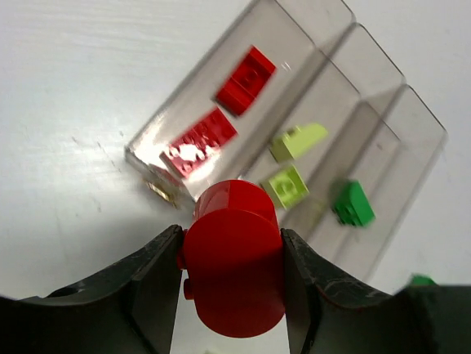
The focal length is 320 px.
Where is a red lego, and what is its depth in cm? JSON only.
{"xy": [255, 69], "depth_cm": 29.6}
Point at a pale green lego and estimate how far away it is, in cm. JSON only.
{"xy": [298, 139], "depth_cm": 29.9}
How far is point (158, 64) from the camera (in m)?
0.284
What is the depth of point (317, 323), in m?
0.072
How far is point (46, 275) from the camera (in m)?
0.254
